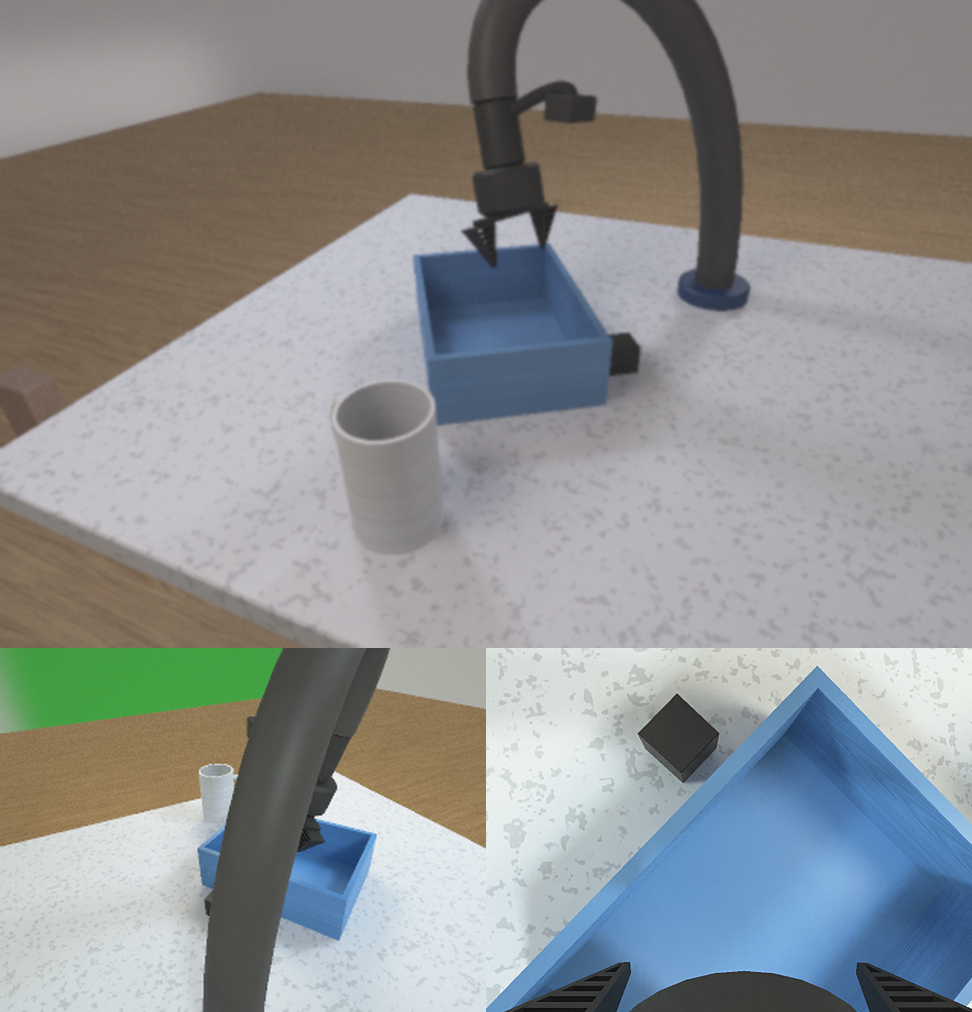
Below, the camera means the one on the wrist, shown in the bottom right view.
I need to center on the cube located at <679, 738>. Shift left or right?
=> Pretty sure it's left.
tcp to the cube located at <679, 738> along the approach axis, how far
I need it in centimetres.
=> About 10.3 cm, forward only.
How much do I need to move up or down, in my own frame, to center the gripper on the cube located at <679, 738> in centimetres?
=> 8.4 cm up relative to the gripper axis.
